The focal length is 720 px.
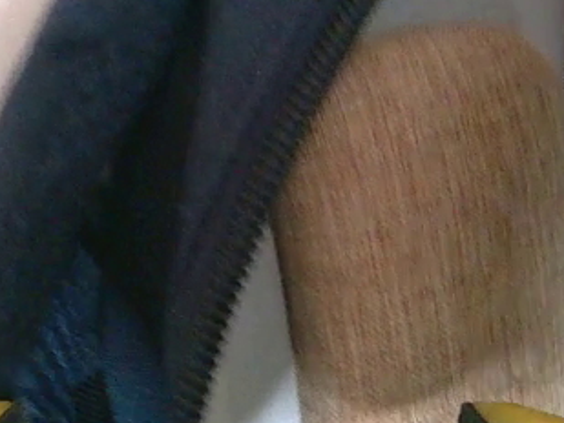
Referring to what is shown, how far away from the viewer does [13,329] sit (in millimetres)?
99

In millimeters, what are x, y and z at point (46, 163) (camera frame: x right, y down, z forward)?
(-33, -7, 98)

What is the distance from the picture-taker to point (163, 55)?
105 millimetres

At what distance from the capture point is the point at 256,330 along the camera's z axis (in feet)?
0.510

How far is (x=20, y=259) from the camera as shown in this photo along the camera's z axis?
0.098 m

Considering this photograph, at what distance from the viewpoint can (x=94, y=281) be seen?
0.115 metres

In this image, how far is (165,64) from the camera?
4.17 inches

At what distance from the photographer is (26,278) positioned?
99 mm

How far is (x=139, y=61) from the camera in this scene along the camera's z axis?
0.102 m

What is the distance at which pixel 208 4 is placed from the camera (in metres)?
0.102

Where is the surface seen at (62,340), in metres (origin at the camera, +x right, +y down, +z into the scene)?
(-0.035, 0.020, 0.113)
